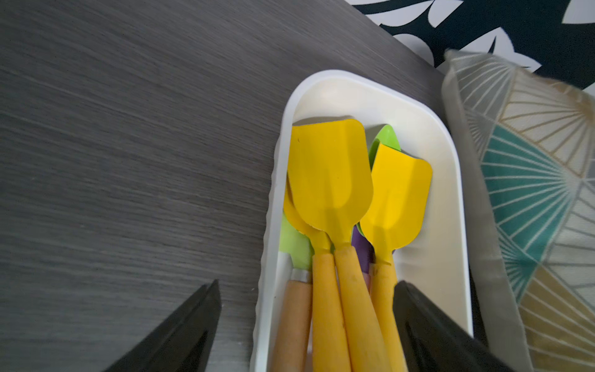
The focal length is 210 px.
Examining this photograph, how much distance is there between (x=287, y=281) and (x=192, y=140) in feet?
0.41

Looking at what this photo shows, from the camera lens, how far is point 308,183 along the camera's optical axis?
156 millimetres

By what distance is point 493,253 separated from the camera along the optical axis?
19.6 cm

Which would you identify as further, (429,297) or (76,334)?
(429,297)

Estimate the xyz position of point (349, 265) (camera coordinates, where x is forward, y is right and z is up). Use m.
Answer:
(0.139, 0.032, -0.053)

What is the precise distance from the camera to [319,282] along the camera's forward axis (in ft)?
0.44

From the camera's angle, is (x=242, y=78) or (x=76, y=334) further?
(x=242, y=78)

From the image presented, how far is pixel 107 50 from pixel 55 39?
1.06 inches

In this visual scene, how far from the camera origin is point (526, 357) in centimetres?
17.2

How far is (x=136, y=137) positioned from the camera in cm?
14.6

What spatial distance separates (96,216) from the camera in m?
0.13

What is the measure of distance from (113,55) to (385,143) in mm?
225

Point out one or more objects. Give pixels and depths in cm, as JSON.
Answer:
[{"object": "storage box", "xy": [338, 75], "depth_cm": 15.5}]

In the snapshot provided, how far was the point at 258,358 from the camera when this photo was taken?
0.340ft

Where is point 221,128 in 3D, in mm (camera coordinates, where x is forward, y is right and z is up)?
(171, -66, 40)

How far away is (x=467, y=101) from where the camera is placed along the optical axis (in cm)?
23.0

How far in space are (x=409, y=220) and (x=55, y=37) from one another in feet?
0.97
